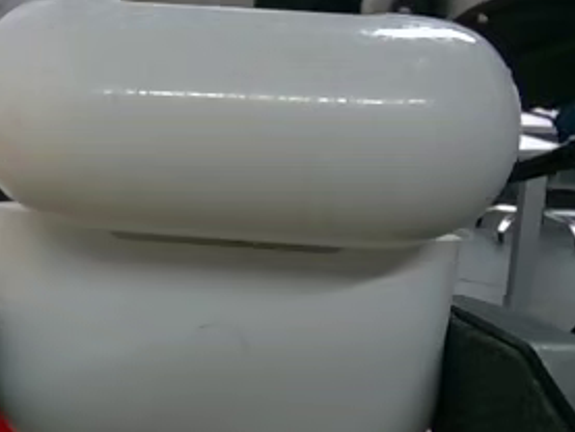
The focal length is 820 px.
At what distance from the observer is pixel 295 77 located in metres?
0.077

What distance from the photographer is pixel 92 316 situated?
0.083 m

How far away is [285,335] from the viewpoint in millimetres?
84

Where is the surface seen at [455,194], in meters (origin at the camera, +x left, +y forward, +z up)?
(-0.015, 0.080, 0.002)

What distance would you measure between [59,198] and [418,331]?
0.039m

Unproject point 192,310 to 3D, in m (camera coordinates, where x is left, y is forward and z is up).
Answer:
(0.010, 0.084, -0.010)

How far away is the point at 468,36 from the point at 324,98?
19 mm

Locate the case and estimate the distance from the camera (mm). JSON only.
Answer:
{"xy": [241, 231], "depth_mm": 80}

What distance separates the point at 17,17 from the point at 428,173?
4.3cm

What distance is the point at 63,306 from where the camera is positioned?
8.3 cm

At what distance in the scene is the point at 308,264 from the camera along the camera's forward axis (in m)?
0.084

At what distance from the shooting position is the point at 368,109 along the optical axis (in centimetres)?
7.7

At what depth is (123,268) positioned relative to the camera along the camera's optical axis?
0.083m

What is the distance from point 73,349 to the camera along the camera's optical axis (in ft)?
0.272
